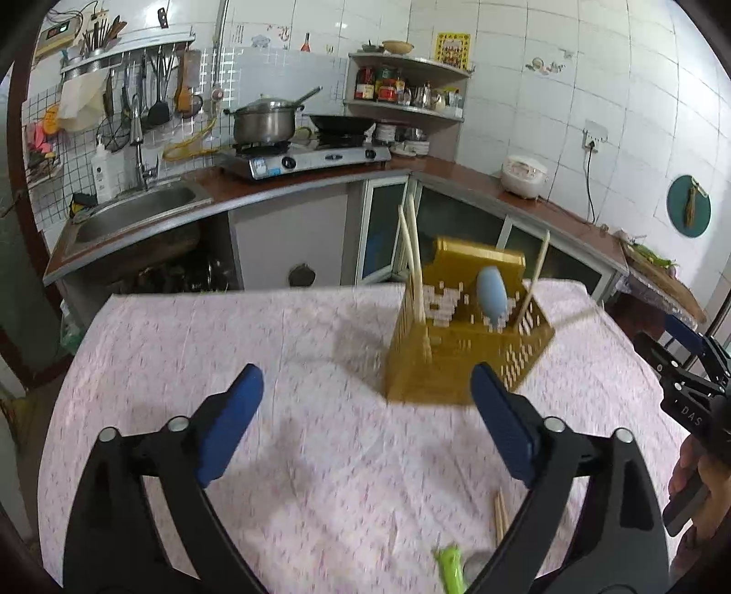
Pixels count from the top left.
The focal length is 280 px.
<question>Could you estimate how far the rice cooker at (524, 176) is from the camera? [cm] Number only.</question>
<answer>108.7</answer>
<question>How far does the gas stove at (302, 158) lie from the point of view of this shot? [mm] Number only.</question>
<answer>904</answer>
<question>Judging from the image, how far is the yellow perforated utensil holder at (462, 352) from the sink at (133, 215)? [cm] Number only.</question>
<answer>93.4</answer>
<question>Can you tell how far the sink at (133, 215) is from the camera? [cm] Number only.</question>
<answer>62.6</answer>
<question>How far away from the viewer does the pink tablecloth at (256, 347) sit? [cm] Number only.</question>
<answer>33.0</answer>
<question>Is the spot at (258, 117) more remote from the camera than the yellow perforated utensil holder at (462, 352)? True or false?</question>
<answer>true</answer>
